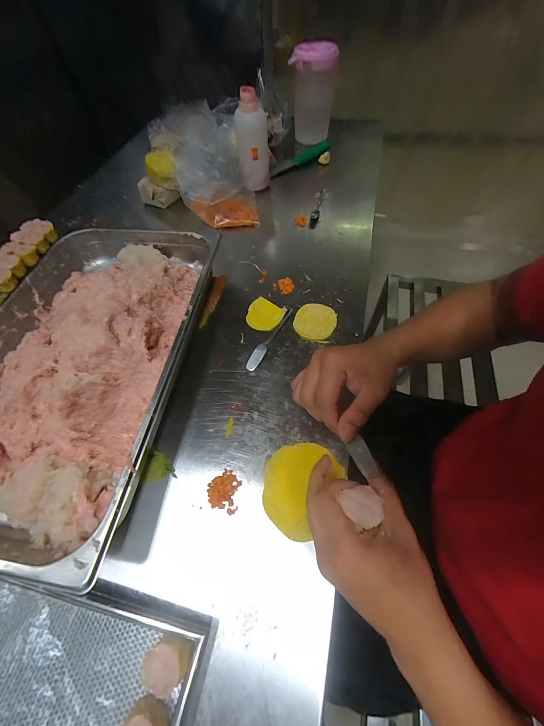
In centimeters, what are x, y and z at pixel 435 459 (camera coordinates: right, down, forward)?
(21.1, 12.5, 34.8)

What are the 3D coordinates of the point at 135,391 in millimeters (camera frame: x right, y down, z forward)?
(-191, 40, 376)

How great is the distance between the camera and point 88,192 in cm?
70.5

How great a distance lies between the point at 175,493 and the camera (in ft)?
1.126

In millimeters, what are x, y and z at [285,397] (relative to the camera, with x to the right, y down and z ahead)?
(21, 52, 401)

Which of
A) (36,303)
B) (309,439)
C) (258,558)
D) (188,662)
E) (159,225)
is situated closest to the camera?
(188,662)

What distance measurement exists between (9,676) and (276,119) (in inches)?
42.05

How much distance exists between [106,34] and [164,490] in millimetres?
971

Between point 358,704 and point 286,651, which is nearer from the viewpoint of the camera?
point 286,651

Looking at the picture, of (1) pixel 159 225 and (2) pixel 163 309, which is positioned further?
(1) pixel 159 225

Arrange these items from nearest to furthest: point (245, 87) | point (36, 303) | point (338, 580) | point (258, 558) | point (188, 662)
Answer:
point (338, 580) → point (188, 662) → point (258, 558) → point (36, 303) → point (245, 87)

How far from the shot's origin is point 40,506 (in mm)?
316

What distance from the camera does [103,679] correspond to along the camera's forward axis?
0.266 m

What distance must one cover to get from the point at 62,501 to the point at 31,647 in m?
0.135

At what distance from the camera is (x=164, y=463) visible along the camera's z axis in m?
0.360

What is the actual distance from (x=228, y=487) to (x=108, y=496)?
14.3 centimetres

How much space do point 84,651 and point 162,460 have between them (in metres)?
0.192

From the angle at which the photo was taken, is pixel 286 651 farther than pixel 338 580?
Yes

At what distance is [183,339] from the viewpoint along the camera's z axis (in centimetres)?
38.1

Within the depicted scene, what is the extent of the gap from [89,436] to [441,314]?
48.3 cm

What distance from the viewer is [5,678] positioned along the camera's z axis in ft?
0.866

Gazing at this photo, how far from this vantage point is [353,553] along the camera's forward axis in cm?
20.0

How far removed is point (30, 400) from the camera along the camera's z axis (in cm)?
34.6
